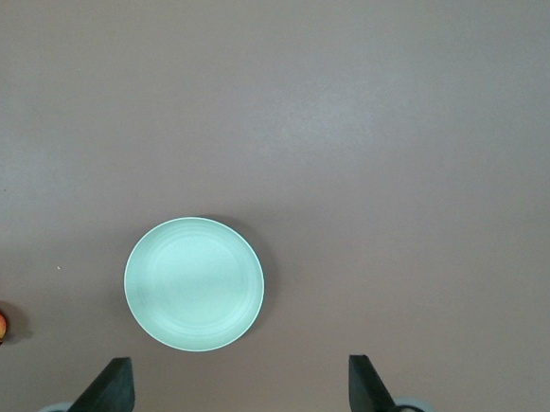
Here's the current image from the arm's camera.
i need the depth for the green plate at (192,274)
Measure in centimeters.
It's about 60.3cm away.
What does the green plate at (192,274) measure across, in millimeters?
About 222mm.
